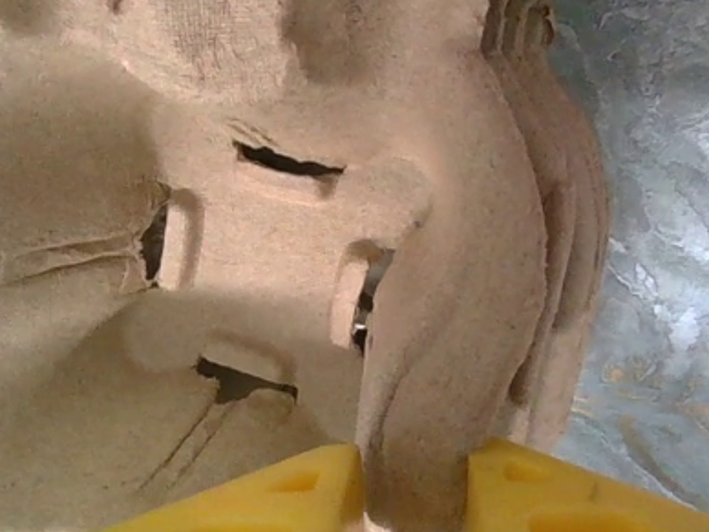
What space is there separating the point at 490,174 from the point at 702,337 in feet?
0.307

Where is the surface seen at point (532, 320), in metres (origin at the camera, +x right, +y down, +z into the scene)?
(0.021, 0.006, 0.085)

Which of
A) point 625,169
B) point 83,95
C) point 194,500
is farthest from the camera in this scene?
point 625,169

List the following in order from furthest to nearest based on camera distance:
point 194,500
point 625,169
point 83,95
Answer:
point 625,169 → point 83,95 → point 194,500

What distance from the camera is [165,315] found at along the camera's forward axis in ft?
0.466

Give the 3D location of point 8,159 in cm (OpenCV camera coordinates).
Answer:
(-5.3, -1.7, 11.2)

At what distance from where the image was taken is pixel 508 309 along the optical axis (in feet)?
0.278

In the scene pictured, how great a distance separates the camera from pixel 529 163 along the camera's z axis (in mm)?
83

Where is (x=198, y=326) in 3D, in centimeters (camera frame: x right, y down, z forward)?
(-3.0, 1.2, 14.3)

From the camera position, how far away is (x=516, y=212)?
83 mm

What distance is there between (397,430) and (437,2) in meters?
0.054

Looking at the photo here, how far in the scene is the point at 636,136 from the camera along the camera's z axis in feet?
0.475

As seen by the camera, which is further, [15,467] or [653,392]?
[653,392]

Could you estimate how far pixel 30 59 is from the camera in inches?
4.08

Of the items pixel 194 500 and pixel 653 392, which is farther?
pixel 653 392

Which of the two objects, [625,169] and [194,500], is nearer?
[194,500]

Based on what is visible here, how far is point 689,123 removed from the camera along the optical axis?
0.139 meters

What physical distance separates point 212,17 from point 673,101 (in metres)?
0.098

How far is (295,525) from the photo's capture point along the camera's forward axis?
7.2cm

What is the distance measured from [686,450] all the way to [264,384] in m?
0.097

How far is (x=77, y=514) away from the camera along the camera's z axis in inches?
4.92

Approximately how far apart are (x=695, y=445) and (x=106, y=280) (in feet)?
0.428

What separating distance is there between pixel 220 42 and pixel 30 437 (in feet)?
0.259
